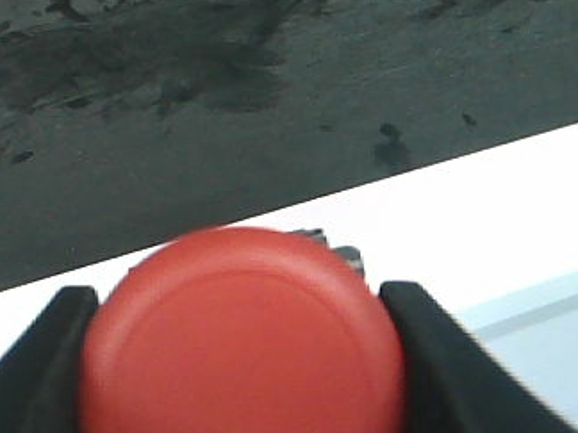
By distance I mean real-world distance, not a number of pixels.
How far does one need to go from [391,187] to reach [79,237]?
4.84 inches

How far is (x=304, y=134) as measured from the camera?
390 millimetres

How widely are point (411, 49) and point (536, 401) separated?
1.168ft

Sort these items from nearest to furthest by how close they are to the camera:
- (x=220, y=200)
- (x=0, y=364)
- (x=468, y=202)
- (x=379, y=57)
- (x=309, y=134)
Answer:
(x=0, y=364) → (x=468, y=202) → (x=220, y=200) → (x=309, y=134) → (x=379, y=57)

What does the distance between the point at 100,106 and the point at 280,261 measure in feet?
1.015

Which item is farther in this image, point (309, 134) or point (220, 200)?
point (309, 134)

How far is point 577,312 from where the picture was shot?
373mm

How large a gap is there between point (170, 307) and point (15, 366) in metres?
0.017

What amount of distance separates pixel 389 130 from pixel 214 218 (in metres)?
0.092

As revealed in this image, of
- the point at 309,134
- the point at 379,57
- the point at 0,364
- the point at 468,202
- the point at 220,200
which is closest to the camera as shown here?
the point at 0,364

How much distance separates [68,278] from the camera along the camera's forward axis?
0.991 feet

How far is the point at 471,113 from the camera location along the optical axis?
15.93 inches

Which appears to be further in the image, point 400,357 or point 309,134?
point 309,134

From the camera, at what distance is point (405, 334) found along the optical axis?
0.104 metres

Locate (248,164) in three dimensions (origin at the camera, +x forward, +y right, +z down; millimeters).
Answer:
(377, -17, -22)

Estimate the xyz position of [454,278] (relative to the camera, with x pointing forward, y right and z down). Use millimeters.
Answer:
(320, 58, 22)

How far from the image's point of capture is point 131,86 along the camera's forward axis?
405 millimetres

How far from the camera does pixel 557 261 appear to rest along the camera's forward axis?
0.332 meters

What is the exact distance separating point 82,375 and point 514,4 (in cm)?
40.8

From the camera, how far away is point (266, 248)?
105mm

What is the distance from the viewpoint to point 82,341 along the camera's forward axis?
10.0cm

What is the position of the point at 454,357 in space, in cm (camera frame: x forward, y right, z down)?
(9.9, 1.8, 1.5)
